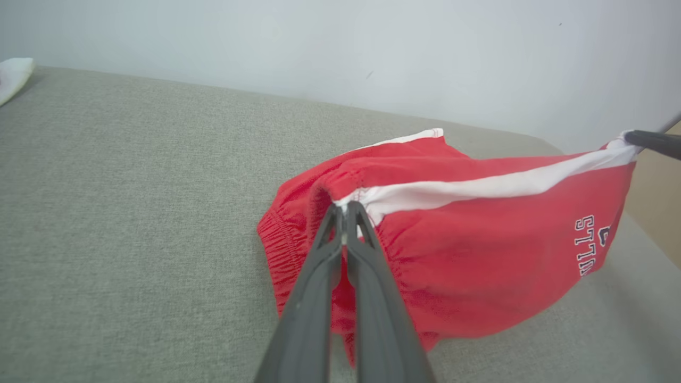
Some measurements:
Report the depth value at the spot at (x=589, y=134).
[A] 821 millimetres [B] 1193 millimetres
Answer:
A
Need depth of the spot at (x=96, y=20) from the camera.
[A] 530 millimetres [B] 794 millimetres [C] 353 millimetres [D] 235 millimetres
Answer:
C
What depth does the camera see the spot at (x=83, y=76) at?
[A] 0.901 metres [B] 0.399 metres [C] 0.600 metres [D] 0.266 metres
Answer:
D
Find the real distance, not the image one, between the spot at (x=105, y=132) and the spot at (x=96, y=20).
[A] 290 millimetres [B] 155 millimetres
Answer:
A
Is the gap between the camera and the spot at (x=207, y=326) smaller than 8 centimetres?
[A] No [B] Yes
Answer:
A
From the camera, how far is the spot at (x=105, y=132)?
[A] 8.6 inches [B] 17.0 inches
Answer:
A
